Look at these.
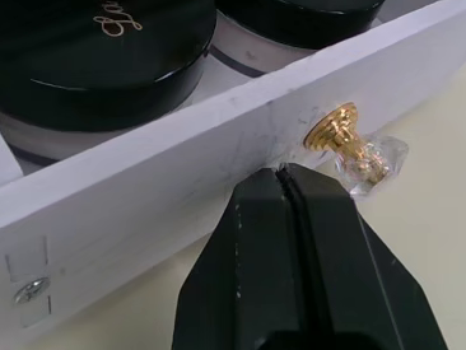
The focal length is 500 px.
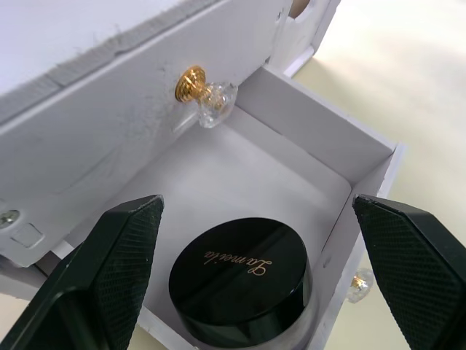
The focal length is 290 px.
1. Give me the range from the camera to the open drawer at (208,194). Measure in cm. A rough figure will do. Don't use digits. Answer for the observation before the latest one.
nine centimetres
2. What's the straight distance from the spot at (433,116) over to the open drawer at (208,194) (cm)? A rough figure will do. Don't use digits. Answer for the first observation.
eleven centimetres
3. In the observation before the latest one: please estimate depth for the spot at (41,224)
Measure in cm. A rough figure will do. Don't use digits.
six centimetres
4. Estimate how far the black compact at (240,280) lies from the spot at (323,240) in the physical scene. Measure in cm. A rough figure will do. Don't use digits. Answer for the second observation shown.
nine centimetres
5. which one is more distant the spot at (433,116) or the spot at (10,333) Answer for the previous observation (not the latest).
the spot at (433,116)
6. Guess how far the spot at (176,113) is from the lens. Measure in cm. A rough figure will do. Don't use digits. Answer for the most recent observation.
ten centimetres
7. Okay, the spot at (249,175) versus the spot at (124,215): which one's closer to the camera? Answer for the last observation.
the spot at (124,215)
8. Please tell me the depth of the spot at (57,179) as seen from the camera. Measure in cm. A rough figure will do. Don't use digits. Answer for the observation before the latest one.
six centimetres
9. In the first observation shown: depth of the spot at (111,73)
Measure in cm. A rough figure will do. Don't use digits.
nine centimetres
